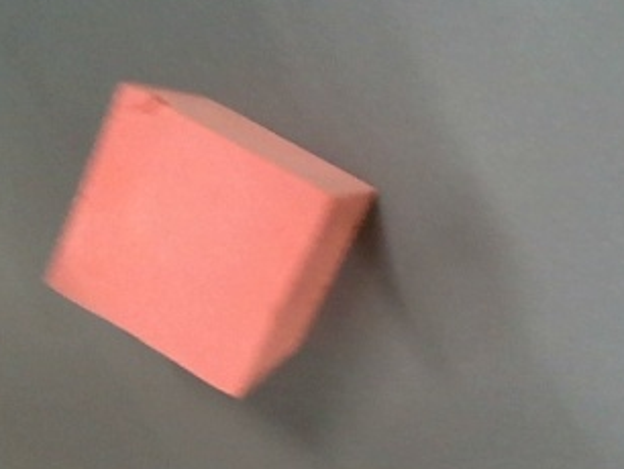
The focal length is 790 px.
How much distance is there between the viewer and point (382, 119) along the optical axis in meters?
0.250

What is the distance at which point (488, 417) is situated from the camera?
0.813 feet

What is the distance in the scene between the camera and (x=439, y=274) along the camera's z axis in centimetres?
24.8

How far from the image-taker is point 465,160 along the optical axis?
244mm

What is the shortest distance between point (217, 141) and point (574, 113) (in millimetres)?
107

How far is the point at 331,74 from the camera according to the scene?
253 millimetres

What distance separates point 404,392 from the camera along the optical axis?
0.835 ft

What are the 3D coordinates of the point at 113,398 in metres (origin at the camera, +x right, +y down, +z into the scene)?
(-0.071, 0.059, 0.283)

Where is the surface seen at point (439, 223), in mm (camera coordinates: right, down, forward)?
(40, -3, 247)

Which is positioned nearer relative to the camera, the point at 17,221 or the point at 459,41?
the point at 459,41

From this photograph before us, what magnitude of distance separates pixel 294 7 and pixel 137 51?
5.5cm

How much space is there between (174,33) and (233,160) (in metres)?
0.083

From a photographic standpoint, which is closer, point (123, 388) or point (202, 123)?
point (202, 123)

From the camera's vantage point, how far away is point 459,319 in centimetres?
24.8

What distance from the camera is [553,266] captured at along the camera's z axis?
239 mm

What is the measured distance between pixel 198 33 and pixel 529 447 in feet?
0.557

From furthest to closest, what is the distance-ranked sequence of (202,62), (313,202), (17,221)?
(17,221) > (202,62) > (313,202)

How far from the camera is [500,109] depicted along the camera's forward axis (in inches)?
9.44

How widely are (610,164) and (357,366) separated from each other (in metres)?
0.101

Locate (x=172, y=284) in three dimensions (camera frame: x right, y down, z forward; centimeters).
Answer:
(-3.6, 1.3, 20.8)

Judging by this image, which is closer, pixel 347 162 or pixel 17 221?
pixel 347 162

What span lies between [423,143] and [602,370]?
0.090m

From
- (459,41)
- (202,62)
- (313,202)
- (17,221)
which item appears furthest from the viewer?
(17,221)
